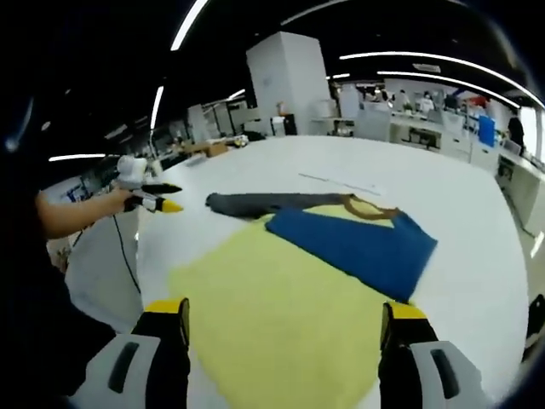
From the lens, the grey sleeve near <264, 202> is about 46 cm away.
Between the blue sleeve near <358, 242> and the strip near <341, 182>, the one lying at greater depth is the strip.
Compared with pixel <325, 231>, pixel <261, 80> is farther from the lens by 225 cm.
The Euclidean distance from the blue sleeve near <358, 242> to pixel <325, 231> measures 6 cm.
From the viewpoint of this photo, pixel <174, 136> is 486 cm away.
Comparing pixel <415, 288> and pixel <376, 187>, the more distant object is pixel <376, 187>.
